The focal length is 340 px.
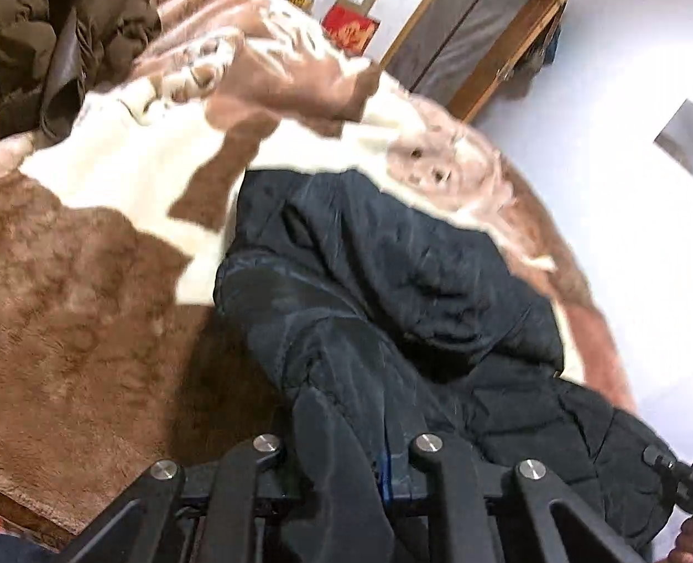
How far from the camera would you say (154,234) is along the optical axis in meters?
0.317

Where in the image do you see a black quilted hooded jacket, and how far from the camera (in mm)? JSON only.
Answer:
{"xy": [406, 284], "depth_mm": 357}

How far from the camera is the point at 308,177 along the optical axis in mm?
395

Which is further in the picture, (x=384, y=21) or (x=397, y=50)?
(x=397, y=50)

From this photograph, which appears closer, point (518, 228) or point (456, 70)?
point (518, 228)

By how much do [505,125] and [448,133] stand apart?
2.028 metres

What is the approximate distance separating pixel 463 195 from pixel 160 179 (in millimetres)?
665

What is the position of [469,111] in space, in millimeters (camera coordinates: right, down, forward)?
(898, -1238, 2140)

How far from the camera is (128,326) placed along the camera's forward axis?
24.2 centimetres

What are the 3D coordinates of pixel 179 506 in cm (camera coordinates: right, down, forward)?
(-3.8, 5.1, 5.8)

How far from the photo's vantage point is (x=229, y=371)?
0.874 feet

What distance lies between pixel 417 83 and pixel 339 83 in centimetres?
266.8

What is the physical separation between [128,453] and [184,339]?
11.5 cm

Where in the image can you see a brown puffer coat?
(40,7)

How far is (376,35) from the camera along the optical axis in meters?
2.212

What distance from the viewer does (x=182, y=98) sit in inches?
18.77

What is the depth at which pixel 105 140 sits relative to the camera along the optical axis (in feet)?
1.107

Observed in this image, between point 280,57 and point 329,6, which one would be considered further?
point 329,6

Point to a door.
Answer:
(509, 48)

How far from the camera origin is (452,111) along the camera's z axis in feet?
8.756
